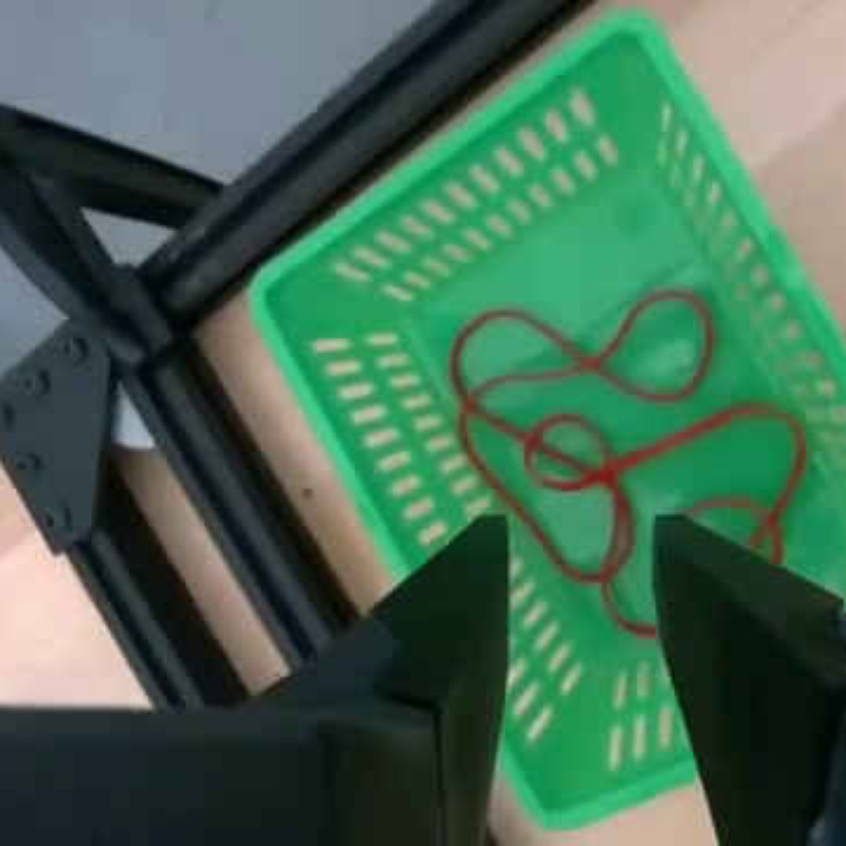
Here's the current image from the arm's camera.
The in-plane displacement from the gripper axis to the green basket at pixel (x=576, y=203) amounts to 0.8 cm to the right and 4.3 cm up.
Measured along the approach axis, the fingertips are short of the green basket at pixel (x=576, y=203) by 12.4 cm.
